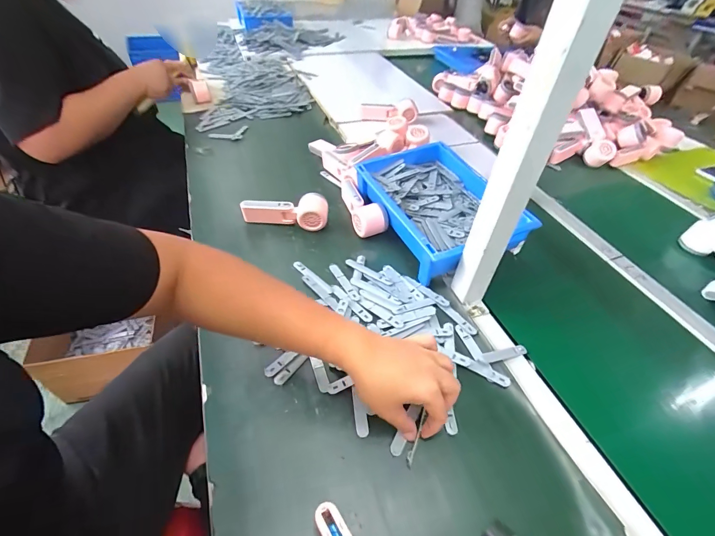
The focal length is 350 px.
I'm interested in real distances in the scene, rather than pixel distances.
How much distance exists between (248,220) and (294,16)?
146.4cm

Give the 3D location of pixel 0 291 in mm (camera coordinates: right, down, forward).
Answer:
(-240, 16, 233)

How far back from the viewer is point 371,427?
16.93 inches

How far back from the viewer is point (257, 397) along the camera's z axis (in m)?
0.46

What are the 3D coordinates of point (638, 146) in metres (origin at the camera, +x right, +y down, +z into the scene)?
(0.762, -0.330, 0.941)

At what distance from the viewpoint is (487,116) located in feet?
3.45

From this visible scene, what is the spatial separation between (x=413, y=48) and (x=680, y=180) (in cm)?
111.0

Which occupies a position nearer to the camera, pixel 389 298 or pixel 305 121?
pixel 389 298

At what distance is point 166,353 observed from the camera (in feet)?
2.01

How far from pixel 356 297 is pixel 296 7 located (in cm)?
170.0

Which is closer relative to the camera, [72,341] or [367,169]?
[367,169]

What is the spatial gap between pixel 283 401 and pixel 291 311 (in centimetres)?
15.3

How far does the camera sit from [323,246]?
66.5 cm

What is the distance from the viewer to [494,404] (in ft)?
1.53

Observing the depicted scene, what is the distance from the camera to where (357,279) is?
600 mm

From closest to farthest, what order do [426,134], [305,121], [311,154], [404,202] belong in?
[404,202] < [426,134] < [311,154] < [305,121]

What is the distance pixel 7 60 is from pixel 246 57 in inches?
31.90

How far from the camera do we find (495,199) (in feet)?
1.48

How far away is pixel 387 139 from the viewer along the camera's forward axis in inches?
33.20

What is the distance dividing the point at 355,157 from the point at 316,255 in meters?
0.30

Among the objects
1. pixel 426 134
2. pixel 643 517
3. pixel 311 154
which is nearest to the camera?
pixel 643 517

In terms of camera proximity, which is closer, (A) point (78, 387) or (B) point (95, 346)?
(A) point (78, 387)

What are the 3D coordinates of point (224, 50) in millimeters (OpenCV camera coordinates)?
(-611, -1001, 1594)
